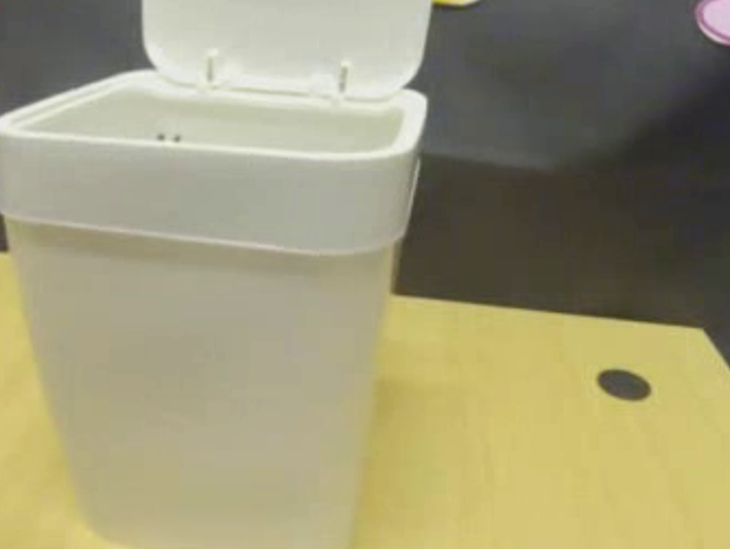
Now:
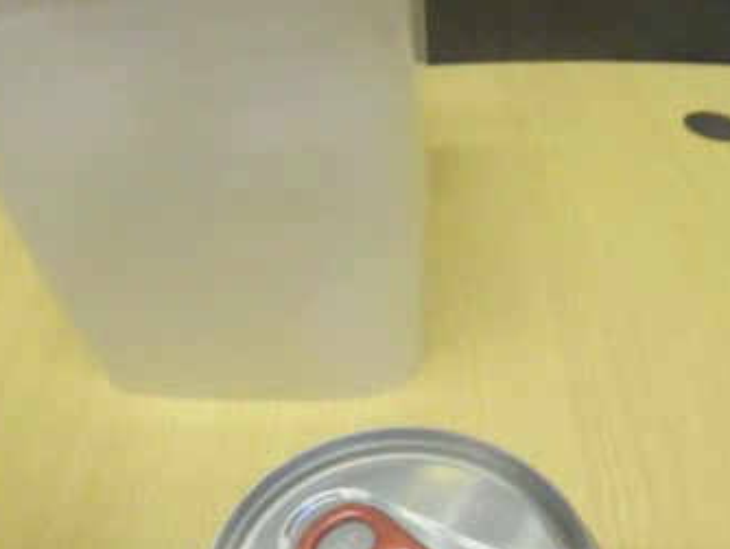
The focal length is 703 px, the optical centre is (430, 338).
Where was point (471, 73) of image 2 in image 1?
[427, 310]
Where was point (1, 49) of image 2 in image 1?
[68, 275]
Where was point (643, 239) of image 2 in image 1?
[536, 479]
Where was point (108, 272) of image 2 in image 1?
[110, 453]
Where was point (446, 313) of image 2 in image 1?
[364, 524]
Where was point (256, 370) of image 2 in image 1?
[208, 548]
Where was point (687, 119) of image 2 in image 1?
[601, 374]
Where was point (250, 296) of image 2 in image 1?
[217, 494]
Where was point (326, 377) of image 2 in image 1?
out of view
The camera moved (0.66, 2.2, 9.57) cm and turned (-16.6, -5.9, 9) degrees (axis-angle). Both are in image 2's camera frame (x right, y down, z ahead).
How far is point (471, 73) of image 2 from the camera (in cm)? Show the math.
In image 1: (427, 310)
Lens distortion: too large to triangulate
Depth: about 60.0 cm
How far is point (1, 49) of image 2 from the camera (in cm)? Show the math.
In image 1: (68, 275)
Lens distortion: too large to triangulate
Depth: about 18.9 cm
